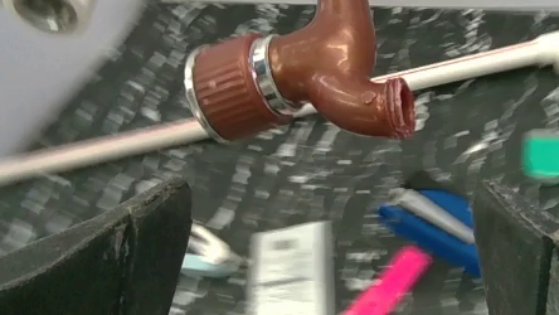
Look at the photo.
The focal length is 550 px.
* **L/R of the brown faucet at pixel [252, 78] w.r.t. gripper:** Left
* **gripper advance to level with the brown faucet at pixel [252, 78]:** 2.0 inches
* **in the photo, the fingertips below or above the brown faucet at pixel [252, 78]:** Below
